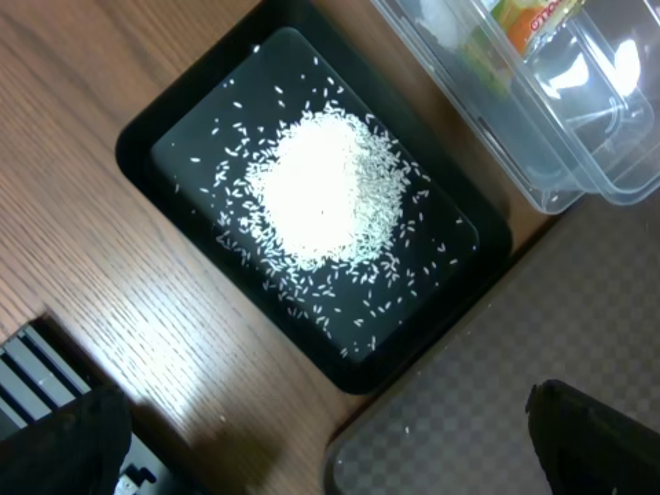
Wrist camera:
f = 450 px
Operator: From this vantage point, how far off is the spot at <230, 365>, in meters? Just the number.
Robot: 0.374
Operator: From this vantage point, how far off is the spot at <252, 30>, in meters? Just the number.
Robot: 0.358
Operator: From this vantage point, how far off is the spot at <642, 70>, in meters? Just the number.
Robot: 0.364
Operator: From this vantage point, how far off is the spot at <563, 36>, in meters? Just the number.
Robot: 0.380
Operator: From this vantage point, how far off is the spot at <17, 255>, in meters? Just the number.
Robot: 0.351
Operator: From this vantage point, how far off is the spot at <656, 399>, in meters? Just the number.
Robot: 0.417
